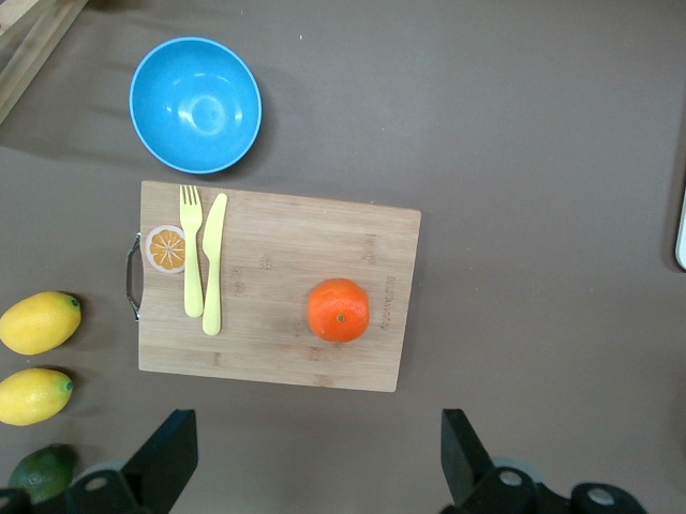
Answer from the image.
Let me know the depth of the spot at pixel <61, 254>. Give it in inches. approximately 19.7 inches
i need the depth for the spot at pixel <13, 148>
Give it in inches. approximately 18.7 inches
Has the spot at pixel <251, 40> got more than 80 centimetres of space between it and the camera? no
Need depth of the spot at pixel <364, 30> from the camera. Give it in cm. approximately 46.9 centimetres
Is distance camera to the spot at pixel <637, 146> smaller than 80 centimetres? yes
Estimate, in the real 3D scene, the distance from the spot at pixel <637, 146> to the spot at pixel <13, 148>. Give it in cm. approximately 74.4 centimetres
